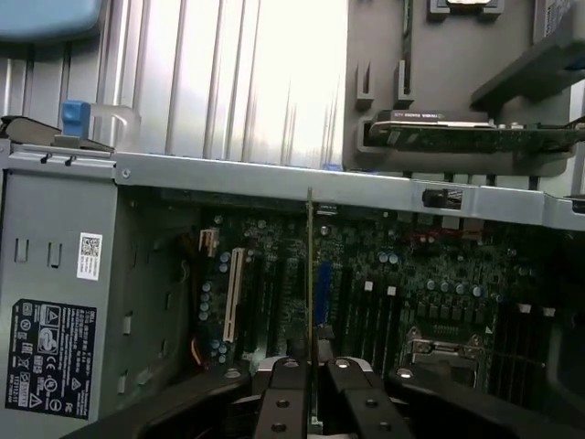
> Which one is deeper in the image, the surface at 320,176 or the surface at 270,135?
the surface at 270,135
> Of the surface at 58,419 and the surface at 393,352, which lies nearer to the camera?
the surface at 58,419
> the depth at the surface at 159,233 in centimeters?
25.6 cm
